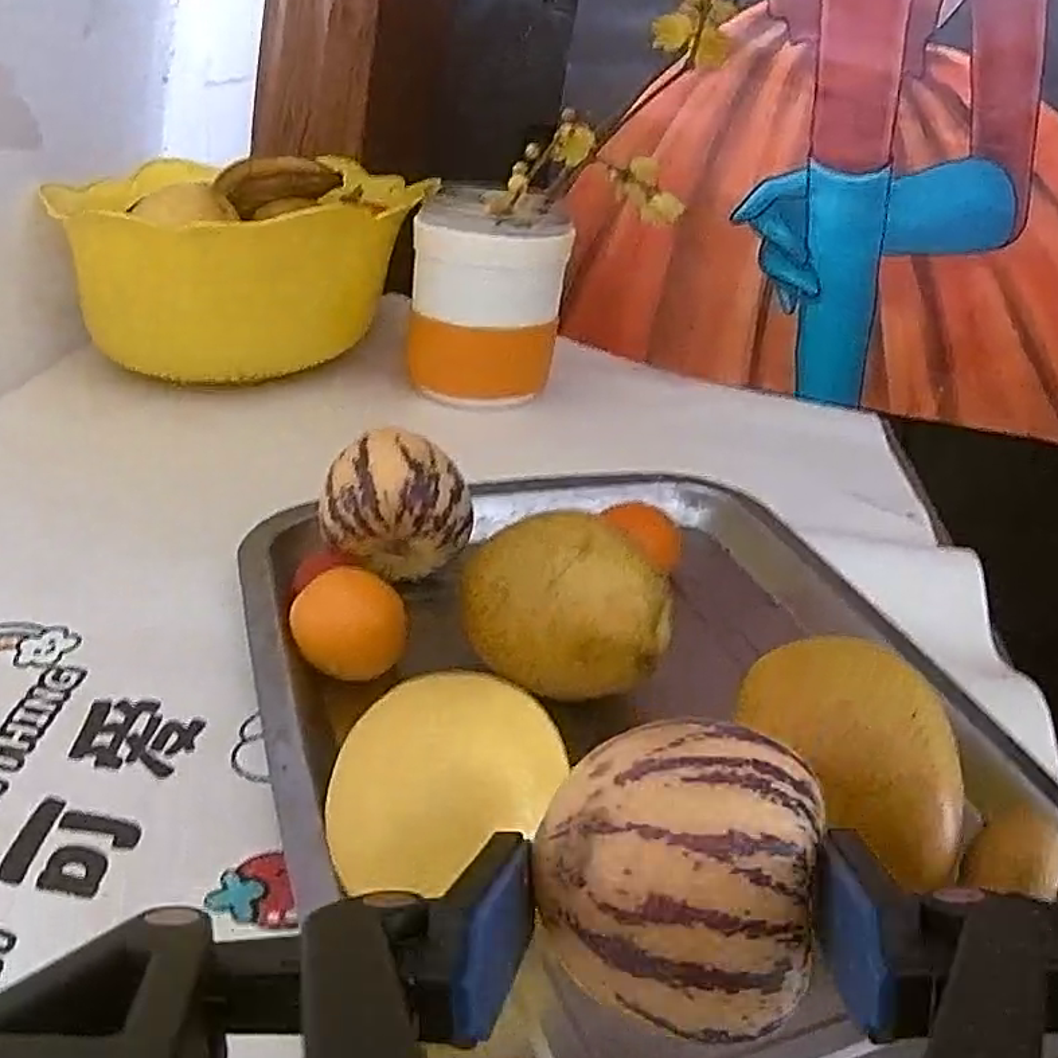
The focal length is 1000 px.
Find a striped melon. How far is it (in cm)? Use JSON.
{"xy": [675, 848], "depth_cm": 13.8}
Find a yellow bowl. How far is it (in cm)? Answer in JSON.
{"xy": [205, 303], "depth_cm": 41.6}
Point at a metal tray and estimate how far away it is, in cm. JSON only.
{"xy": [749, 588], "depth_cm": 36.9}
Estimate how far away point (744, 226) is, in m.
0.81
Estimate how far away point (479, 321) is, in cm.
47.3
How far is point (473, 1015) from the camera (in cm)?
10.7
